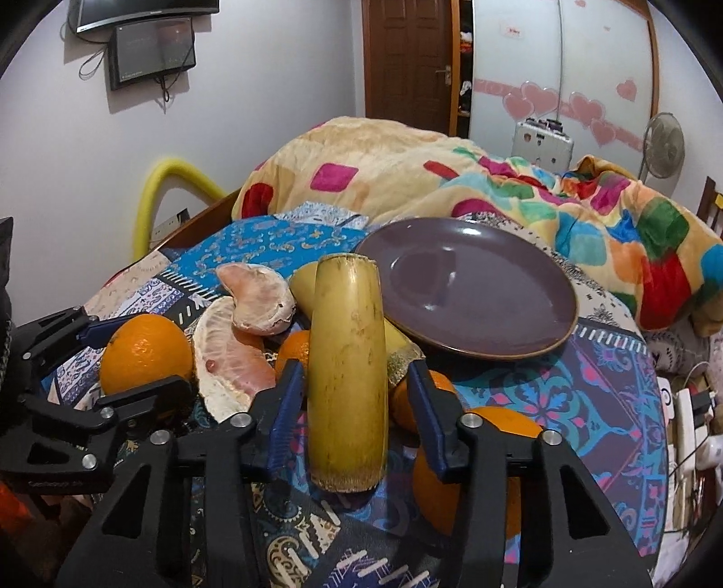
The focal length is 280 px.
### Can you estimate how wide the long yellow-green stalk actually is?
33 millimetres or so.

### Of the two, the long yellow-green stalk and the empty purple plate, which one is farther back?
That's the empty purple plate.

